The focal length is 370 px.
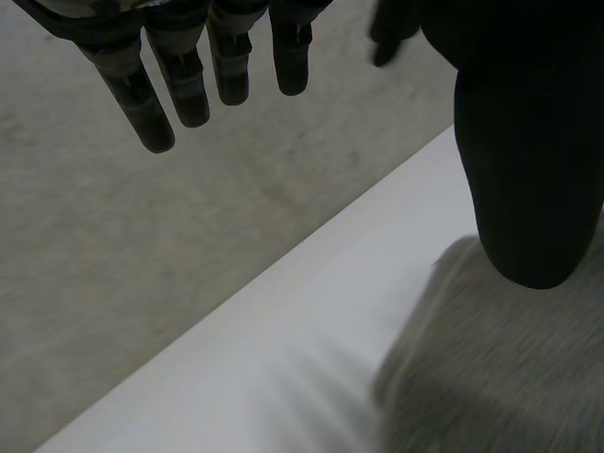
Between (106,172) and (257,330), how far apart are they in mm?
351

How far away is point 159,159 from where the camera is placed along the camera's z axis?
0.611m

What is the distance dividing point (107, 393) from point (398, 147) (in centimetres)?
71.2

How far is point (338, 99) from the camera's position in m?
0.732

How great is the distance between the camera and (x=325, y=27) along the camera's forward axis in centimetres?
71.3

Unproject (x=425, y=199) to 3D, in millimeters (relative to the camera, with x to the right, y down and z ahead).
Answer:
(176, -43, 535)

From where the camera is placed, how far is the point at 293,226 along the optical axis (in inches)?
27.92

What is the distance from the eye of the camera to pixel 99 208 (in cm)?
58.0

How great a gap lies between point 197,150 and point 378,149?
0.368 meters

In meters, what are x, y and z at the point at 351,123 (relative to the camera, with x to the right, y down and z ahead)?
(0.098, -0.215, 0.746)

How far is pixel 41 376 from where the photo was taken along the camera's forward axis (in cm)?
56.1

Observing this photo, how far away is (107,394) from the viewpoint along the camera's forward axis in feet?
1.934

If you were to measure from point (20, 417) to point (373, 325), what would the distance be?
0.566 metres

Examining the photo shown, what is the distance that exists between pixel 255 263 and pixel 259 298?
0.121 m

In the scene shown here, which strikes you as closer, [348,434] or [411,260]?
[348,434]

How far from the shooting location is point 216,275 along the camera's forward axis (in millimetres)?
656

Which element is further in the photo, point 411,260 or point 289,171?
point 289,171

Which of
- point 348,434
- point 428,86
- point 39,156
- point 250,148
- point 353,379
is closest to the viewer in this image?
point 348,434

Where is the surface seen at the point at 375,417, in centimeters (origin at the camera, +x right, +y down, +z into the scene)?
(4.9, 12.9, 25.2)

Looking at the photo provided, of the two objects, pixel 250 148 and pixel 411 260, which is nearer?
pixel 411 260

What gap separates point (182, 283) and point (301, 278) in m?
0.226

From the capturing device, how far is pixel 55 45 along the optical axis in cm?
54.6

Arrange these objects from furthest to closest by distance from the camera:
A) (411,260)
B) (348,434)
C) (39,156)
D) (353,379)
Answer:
(39,156), (411,260), (353,379), (348,434)
